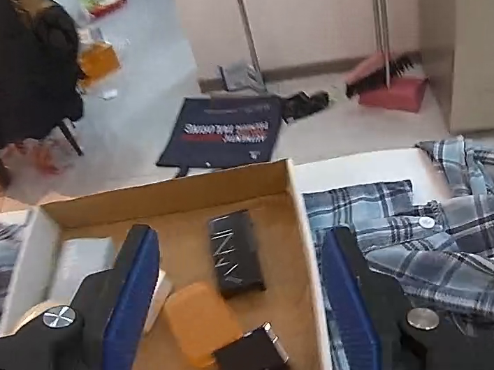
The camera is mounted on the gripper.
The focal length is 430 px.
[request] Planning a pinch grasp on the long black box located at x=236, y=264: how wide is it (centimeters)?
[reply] 3.5 centimeters
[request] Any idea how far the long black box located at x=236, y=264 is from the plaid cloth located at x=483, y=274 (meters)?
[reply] 0.175 meters
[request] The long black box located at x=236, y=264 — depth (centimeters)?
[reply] 30.5 centimeters
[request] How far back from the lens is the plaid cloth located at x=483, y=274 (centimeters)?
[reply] 23.4 centimeters
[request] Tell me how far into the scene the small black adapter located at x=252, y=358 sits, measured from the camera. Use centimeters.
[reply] 23.5 centimeters
